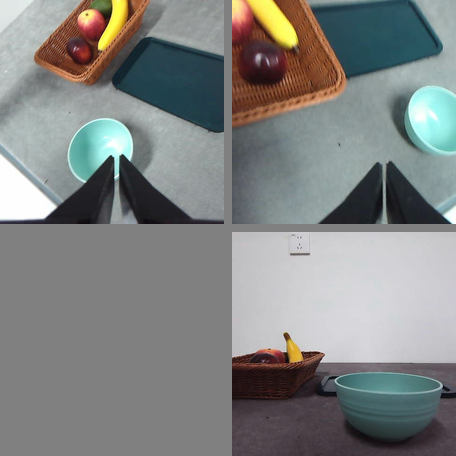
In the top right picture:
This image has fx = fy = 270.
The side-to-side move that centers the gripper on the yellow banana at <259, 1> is 193 mm left.
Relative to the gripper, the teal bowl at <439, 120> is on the right.
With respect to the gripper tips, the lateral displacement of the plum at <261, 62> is 160 mm left.
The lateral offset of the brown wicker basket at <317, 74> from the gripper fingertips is 106 mm left.
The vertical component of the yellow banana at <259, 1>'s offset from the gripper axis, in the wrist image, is 72 mm up.
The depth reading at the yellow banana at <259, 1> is 420 mm.
